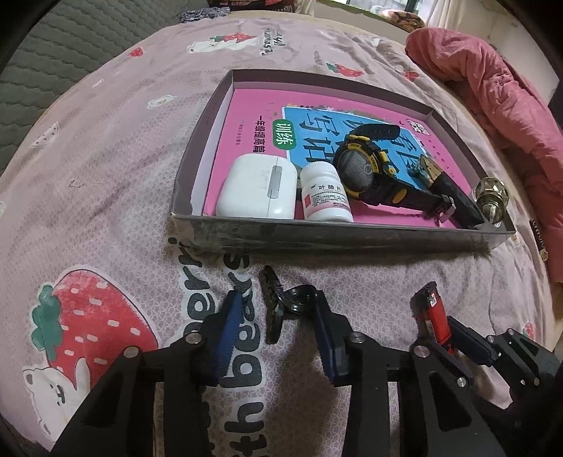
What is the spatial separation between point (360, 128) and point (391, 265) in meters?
0.12

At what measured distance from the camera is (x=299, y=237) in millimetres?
107

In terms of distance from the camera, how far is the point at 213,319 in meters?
0.09

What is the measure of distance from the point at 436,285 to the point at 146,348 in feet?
0.60

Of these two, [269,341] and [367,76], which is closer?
[269,341]

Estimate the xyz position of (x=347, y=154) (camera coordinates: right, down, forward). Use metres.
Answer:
(0.045, -0.055, 0.127)

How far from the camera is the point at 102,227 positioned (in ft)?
0.39

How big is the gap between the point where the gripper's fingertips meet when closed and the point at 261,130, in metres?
0.14

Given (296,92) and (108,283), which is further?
(296,92)

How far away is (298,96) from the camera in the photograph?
0.718 ft

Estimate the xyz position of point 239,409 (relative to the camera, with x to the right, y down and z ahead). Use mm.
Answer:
(-20, 88, 86)

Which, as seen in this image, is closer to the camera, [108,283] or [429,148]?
[108,283]

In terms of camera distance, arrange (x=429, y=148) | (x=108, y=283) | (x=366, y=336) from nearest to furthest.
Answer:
(x=366, y=336), (x=108, y=283), (x=429, y=148)

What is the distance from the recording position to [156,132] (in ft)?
0.54

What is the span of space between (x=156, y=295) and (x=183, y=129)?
0.485ft

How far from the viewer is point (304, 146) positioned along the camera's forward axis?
0.557 feet

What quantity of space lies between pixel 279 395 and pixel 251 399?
0.01 m

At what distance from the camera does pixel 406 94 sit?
285mm

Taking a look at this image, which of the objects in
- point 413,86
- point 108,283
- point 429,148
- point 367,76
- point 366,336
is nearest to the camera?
point 366,336

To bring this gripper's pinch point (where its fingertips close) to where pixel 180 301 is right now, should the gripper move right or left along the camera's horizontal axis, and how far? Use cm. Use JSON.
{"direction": "left", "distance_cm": 5.2}

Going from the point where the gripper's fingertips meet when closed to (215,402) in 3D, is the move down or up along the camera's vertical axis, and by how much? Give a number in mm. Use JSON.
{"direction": "down", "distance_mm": 49}

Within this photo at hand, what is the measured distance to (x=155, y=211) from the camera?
130 millimetres

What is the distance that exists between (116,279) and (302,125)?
199mm

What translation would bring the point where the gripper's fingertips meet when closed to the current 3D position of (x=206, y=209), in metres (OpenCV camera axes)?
(-0.045, -0.055, 0.001)

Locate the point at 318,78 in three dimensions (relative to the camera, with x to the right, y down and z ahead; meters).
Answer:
(0.050, -0.202, 0.212)

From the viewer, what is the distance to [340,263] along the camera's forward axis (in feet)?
0.41

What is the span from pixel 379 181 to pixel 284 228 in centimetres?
6.7
